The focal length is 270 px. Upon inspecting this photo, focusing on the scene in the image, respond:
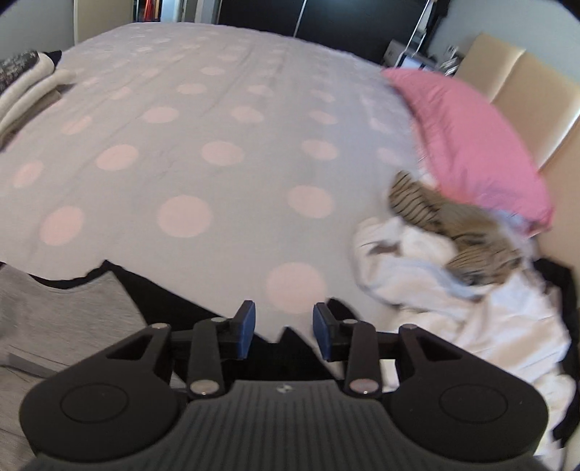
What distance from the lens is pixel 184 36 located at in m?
0.849

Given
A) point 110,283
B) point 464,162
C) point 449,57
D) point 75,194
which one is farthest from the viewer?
point 449,57

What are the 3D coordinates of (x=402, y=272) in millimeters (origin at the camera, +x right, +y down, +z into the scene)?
(156, 42, 338)

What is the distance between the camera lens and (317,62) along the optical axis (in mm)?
899

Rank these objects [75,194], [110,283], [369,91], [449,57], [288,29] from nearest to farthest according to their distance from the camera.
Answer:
1. [110,283]
2. [75,194]
3. [369,91]
4. [449,57]
5. [288,29]

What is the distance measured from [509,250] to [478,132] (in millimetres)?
410

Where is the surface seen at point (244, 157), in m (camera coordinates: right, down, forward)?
(-0.070, -0.140, 0.437)

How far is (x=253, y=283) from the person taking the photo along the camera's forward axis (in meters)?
0.309

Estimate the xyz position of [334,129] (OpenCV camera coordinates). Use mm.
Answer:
(111, -255, 574)

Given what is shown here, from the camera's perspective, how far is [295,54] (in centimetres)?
90.5

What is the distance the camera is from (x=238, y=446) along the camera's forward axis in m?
0.038

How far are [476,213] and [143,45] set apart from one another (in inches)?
46.23

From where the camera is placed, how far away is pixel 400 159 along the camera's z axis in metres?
0.576

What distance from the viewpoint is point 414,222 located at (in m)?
0.424

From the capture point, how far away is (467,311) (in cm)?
28.2

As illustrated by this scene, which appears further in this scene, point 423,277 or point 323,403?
point 423,277

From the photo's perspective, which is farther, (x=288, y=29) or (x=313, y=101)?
(x=288, y=29)

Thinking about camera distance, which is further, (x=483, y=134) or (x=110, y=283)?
(x=483, y=134)

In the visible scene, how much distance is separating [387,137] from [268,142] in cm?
33.7

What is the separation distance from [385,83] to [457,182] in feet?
2.224

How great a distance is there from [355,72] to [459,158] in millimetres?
655

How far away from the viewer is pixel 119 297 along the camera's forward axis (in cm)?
24.5

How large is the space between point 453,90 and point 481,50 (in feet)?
2.376
